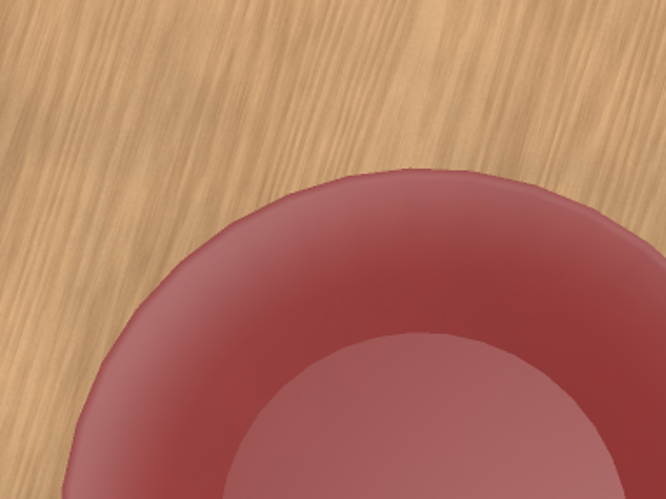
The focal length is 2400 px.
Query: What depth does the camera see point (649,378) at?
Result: around 63.0 centimetres
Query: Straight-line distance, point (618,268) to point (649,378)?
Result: around 3.0 centimetres
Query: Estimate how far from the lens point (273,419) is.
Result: around 62.5 centimetres
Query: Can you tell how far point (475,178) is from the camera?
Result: around 62.6 centimetres
